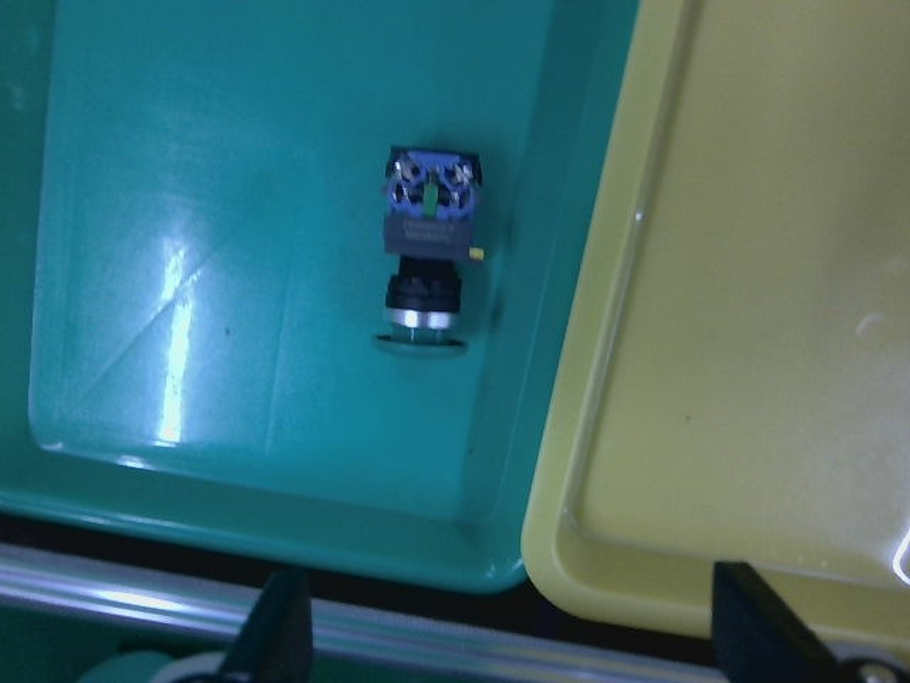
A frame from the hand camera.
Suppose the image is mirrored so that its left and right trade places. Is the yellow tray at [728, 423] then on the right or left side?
Left.
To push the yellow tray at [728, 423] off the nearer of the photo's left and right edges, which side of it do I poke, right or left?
Left.
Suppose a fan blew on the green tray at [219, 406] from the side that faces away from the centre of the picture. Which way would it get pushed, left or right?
Right.
